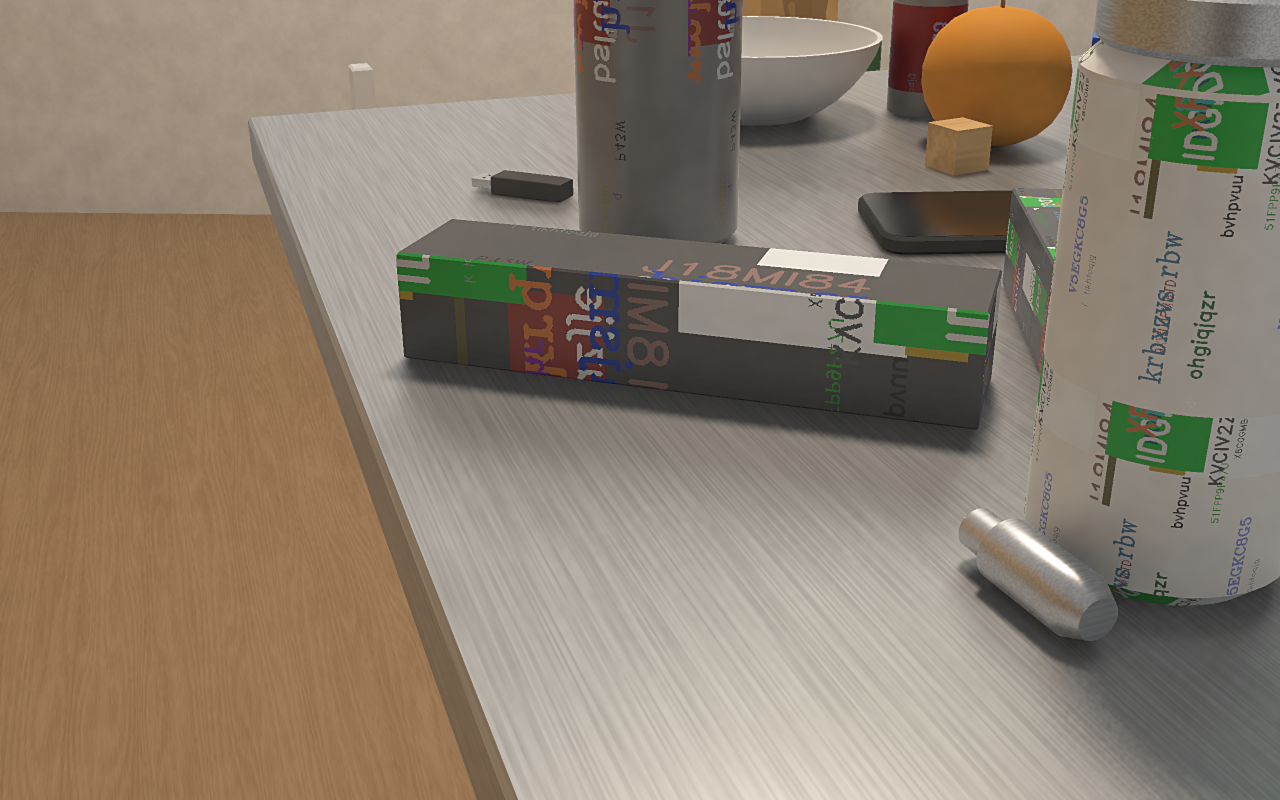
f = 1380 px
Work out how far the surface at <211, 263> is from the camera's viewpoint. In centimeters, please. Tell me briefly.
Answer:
Somewhere near 302.6 centimetres.
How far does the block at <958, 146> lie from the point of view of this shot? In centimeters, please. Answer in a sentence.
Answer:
The camera is 72.3 centimetres from the block at <958, 146>.
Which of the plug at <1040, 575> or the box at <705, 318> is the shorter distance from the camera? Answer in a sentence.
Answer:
That's the plug.
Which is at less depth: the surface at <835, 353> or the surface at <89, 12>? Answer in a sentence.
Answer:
The surface at <835, 353> is nearer the lens.
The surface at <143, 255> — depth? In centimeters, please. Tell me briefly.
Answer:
Somewhere near 308.2 centimetres.
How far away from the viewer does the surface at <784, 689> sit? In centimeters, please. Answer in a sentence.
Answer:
The camera is 31.3 centimetres from the surface at <784, 689>.
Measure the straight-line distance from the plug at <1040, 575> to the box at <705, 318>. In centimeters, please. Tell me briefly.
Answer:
About 16.0 centimetres, straight-line.
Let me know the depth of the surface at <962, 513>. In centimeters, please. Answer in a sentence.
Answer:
Its depth is about 38.9 centimetres.
